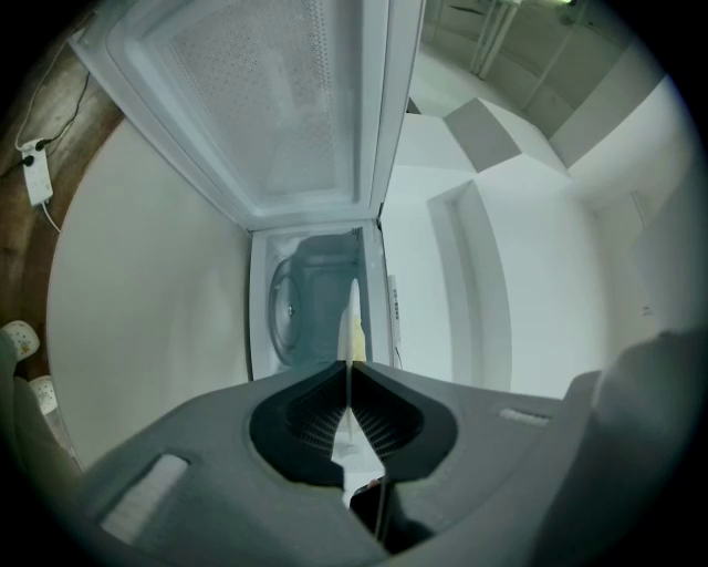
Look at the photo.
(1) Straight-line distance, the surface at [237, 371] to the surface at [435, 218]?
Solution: 0.836 m
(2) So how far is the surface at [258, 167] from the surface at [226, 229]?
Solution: 0.129 m
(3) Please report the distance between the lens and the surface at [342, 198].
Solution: 0.229 m
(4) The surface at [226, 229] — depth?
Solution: 0.231 m
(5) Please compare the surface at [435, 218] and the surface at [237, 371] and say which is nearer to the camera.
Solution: the surface at [237, 371]
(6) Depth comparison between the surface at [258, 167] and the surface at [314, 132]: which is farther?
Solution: the surface at [258, 167]
